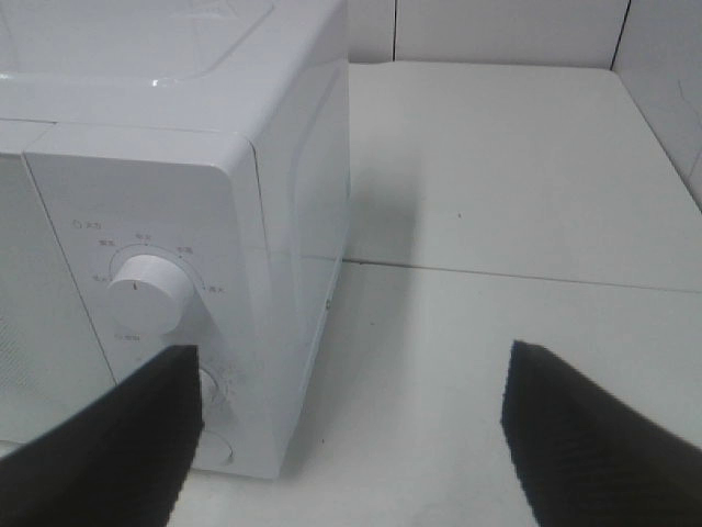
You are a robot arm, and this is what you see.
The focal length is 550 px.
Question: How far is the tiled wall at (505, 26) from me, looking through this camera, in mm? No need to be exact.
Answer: 954 mm

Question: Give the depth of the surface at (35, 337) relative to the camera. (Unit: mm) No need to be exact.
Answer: 316 mm

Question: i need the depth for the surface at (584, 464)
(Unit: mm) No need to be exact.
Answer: 87 mm

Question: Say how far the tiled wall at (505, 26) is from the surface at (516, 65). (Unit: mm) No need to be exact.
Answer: 94 mm

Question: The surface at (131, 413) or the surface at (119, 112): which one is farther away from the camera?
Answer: the surface at (119, 112)

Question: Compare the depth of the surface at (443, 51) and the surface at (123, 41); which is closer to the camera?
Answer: the surface at (123, 41)

